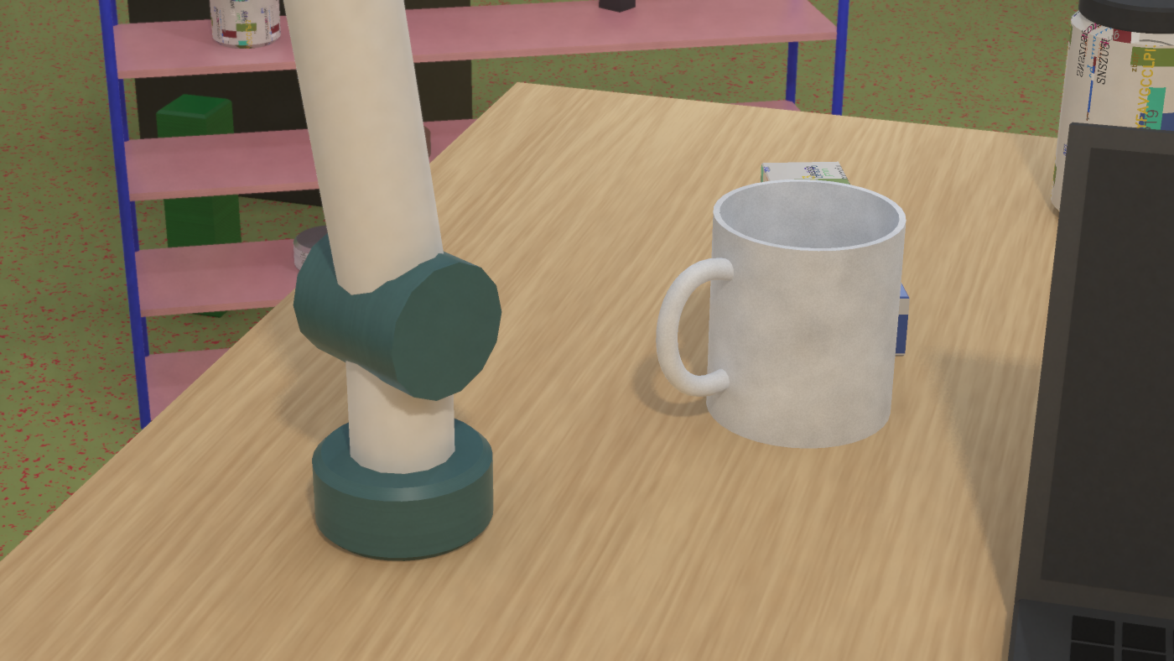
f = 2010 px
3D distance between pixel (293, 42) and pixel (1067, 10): 334 cm
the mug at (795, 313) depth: 90 cm
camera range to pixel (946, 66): 356 cm
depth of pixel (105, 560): 84 cm
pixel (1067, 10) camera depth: 389 cm
